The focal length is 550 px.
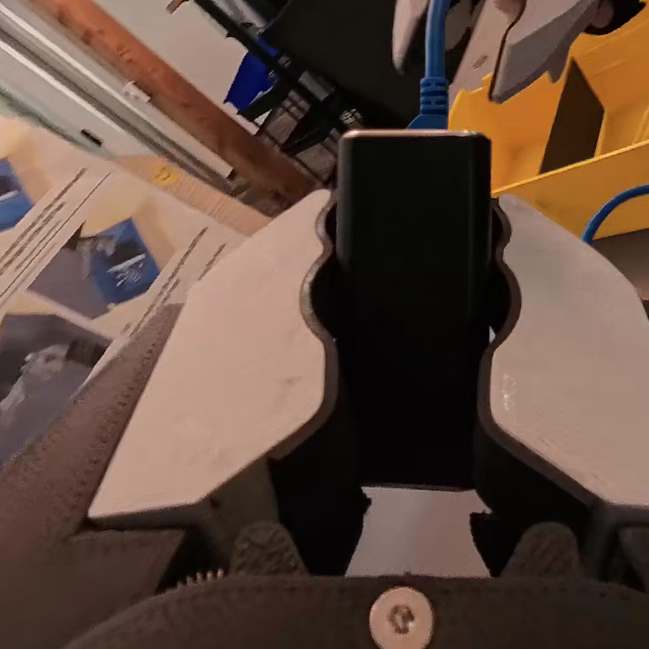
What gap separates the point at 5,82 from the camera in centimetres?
384.5

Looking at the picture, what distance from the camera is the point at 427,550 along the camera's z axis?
0.457m

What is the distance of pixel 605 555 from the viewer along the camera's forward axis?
0.064 metres

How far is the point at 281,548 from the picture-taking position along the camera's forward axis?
65 millimetres

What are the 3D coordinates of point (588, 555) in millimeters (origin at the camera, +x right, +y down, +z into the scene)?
(31, 26, 65)

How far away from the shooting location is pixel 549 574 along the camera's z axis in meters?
0.058

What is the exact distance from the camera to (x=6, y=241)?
1.702 feet

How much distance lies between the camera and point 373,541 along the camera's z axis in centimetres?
50.7

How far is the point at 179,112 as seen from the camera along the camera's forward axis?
306.6cm

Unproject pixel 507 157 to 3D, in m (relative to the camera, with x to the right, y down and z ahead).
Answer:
(0.230, -0.210, 0.636)

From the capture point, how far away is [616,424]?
0.228ft

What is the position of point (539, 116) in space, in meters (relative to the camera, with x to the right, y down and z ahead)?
(0.257, -0.247, 0.592)
